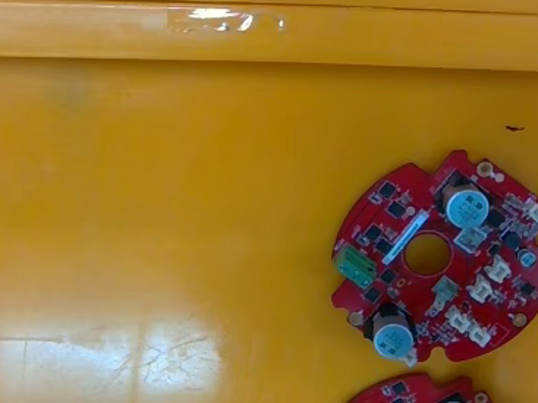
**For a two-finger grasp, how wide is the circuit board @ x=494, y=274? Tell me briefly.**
For the circuit board @ x=494, y=274, the width is 8.9 cm.

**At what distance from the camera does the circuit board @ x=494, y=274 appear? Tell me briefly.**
The depth of the circuit board @ x=494, y=274 is 24.0 cm.

